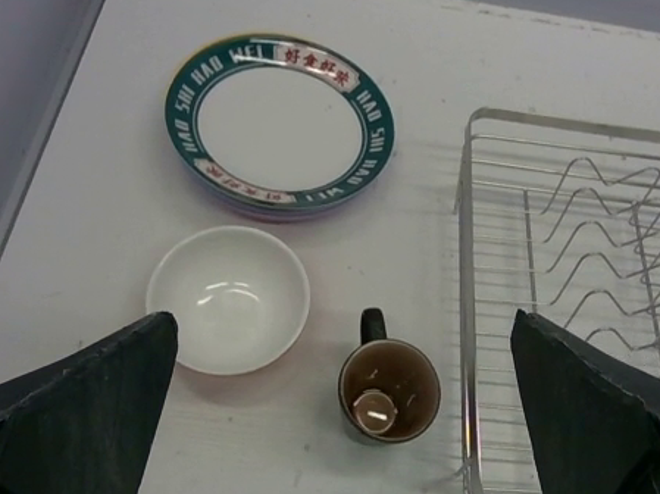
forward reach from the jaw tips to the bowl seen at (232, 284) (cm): 20.7
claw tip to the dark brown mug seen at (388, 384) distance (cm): 29.8
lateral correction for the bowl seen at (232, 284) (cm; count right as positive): -10.1
